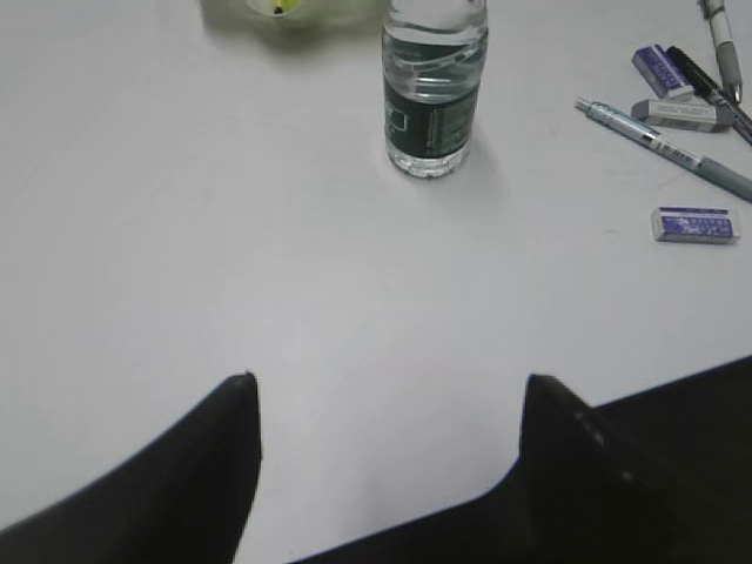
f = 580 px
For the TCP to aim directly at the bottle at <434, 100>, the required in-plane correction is 29 mm to the right and 39 mm up.
